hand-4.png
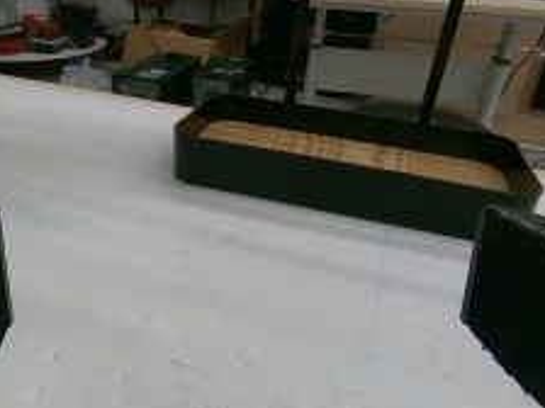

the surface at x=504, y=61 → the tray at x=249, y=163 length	170.1 centimetres
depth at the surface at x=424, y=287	25.2 centimetres
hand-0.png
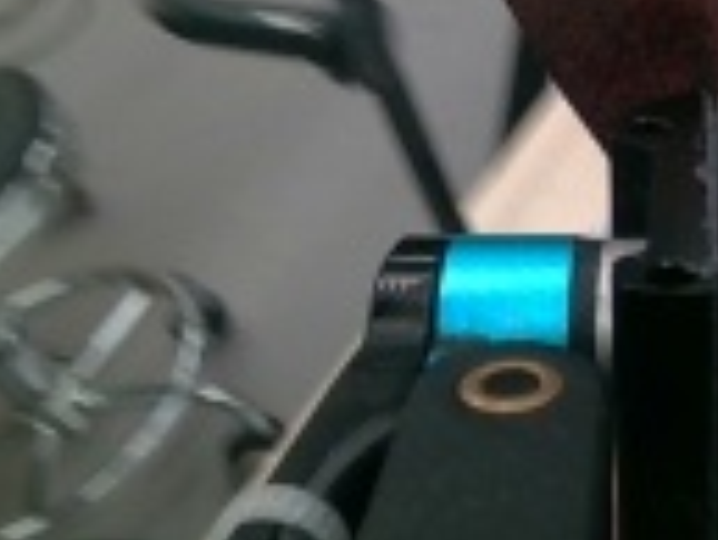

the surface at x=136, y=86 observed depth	192.1 centimetres
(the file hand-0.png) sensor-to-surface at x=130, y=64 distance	198.3 centimetres
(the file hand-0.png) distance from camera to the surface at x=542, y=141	45.1 centimetres
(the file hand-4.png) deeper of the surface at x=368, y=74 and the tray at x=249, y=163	the surface at x=368, y=74
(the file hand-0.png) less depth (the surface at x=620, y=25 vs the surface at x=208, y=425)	the surface at x=620, y=25
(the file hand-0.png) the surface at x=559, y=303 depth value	8.3 centimetres
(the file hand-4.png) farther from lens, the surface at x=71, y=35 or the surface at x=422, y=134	the surface at x=71, y=35
